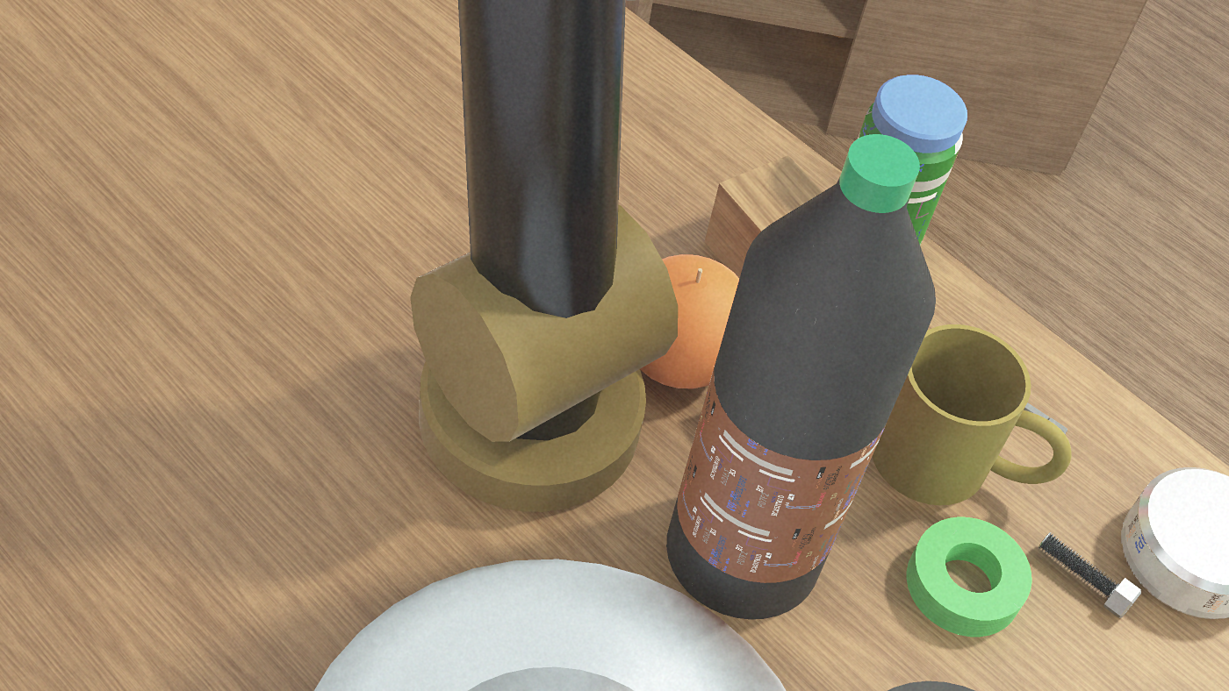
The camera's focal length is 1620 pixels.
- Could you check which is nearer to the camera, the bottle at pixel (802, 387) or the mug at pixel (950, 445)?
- the bottle
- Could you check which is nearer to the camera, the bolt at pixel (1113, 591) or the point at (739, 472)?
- the point at (739, 472)
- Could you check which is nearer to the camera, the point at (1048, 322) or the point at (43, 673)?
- the point at (43, 673)
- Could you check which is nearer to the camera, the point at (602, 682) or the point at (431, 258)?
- the point at (602, 682)
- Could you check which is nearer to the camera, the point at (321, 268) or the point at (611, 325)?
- the point at (611, 325)
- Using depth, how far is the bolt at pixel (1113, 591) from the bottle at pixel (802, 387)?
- 294 millimetres
